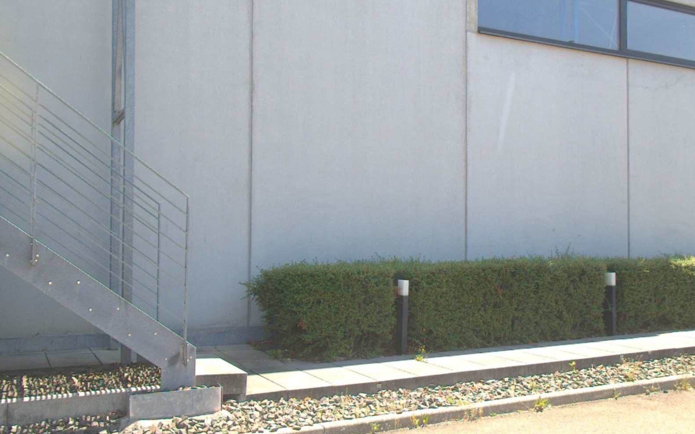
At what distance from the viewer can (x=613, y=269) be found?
8595 mm

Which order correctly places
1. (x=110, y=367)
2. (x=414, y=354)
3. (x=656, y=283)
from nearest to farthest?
1. (x=110, y=367)
2. (x=414, y=354)
3. (x=656, y=283)

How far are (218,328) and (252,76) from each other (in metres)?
2.63

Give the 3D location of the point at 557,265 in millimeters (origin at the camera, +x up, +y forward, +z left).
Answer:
(-531, 8151, -2420)

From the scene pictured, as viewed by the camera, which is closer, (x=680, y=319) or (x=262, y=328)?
(x=262, y=328)

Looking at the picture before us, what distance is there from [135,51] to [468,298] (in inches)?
164

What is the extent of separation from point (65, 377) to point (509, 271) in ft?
15.1

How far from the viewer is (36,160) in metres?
5.84

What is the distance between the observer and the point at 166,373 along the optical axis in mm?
5382

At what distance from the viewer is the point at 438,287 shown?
7.39 meters

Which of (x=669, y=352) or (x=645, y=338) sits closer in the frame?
(x=669, y=352)

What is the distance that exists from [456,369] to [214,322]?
2.70 meters

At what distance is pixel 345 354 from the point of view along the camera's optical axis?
7043mm

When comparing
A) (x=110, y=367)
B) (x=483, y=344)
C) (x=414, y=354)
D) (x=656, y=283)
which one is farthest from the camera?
(x=656, y=283)

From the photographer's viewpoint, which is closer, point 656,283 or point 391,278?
point 391,278

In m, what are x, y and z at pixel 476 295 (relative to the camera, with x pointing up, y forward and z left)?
(-0.81, 7.62, -1.38)

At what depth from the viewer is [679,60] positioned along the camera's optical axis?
12.8 meters

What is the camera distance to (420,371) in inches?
247

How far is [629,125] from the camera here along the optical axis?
1034cm

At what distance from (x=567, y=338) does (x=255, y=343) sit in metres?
3.60

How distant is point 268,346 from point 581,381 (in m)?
3.13

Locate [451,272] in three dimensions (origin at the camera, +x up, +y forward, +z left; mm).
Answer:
(-551, 7458, -1099)

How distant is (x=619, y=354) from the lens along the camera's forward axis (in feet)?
23.4
